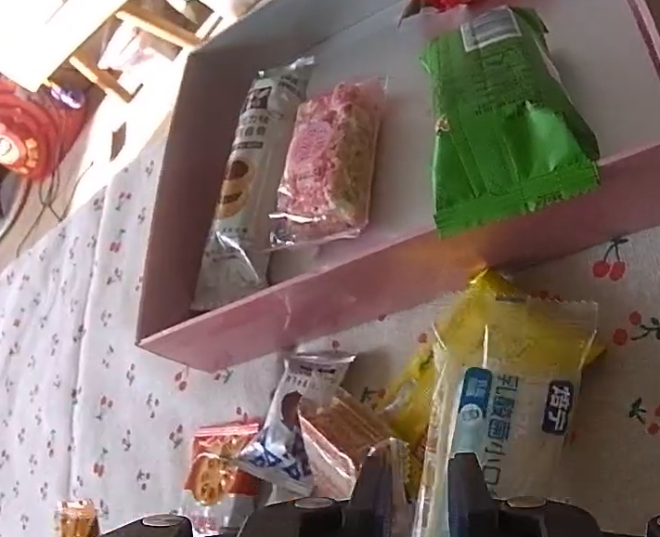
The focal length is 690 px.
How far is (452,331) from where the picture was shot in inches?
9.41

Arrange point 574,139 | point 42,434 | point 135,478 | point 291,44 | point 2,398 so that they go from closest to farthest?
point 574,139 → point 135,478 → point 291,44 → point 42,434 → point 2,398

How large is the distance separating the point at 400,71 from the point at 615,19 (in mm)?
114

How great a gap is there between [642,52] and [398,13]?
0.151m

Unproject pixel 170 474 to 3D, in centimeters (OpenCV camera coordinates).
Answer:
(-8.2, 10.2, 33.2)

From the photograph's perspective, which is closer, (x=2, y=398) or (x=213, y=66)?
(x=213, y=66)

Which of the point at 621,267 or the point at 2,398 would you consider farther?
the point at 2,398

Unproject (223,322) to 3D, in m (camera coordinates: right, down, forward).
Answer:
(-0.045, 0.022, 0.289)

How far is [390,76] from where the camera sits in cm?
34.6

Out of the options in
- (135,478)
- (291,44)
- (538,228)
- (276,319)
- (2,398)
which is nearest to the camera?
(538,228)

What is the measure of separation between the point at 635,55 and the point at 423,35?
0.399ft

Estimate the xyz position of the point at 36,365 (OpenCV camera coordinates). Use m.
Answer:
(-0.224, 0.070, 0.489)

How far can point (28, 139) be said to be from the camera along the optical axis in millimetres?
1490

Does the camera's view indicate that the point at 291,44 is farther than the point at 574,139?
Yes

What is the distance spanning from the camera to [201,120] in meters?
0.395

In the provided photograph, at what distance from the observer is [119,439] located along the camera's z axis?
1.229 ft

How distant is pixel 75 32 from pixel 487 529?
1.320 m

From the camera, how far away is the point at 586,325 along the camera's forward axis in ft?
0.711

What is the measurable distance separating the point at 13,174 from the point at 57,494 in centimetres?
146.7

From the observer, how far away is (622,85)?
254mm

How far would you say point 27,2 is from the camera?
3.704 feet

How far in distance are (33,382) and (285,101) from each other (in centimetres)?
29.0

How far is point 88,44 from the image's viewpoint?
1.304m
